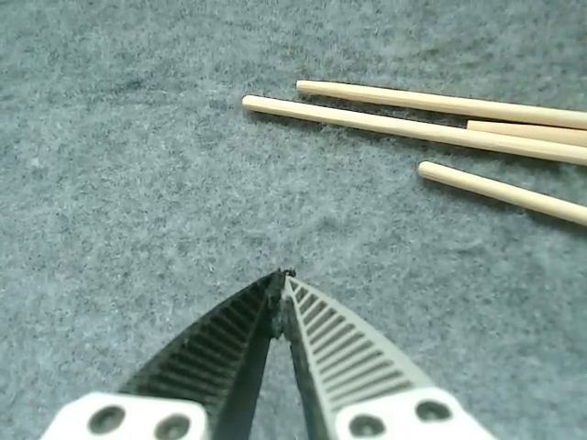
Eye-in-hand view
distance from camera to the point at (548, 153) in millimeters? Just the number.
136
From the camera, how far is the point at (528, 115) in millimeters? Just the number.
140
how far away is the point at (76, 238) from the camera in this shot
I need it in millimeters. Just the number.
178
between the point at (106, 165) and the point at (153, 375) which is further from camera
point at (106, 165)
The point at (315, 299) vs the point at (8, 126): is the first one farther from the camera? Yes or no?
no
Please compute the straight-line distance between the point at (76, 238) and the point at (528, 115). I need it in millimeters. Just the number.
182
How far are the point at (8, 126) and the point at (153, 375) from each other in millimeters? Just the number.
173
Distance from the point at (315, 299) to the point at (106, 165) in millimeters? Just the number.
119
